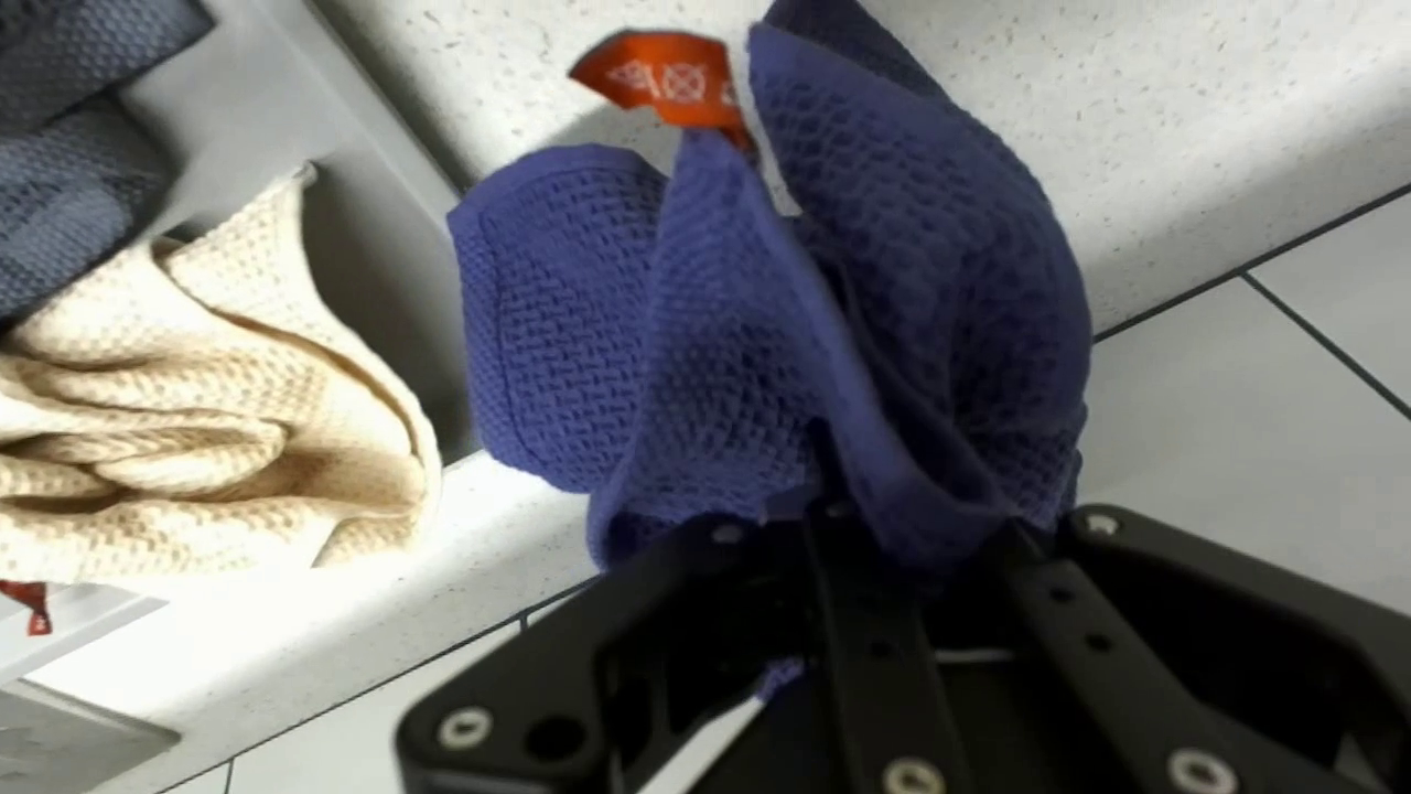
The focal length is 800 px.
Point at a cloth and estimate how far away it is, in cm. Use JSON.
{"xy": [217, 444], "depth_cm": 28.7}
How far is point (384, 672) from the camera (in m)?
0.447
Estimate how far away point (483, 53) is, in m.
0.238
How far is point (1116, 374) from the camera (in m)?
0.378
